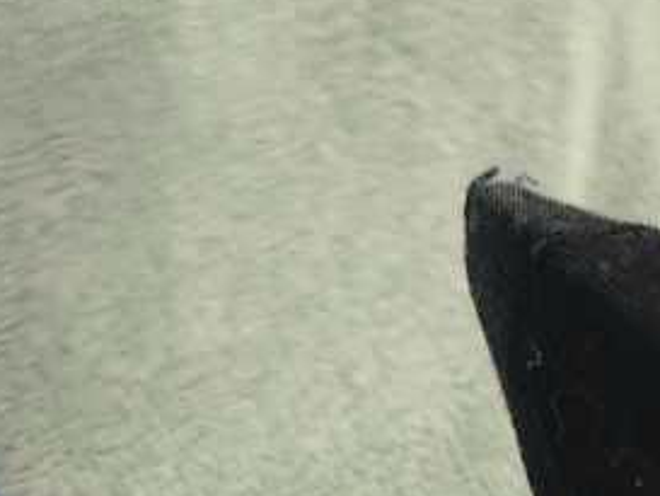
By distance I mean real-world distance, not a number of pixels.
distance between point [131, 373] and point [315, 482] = 3.4 cm
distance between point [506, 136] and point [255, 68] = 3.9 cm
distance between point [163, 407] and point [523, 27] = 7.4 cm
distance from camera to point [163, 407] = 20.6 cm
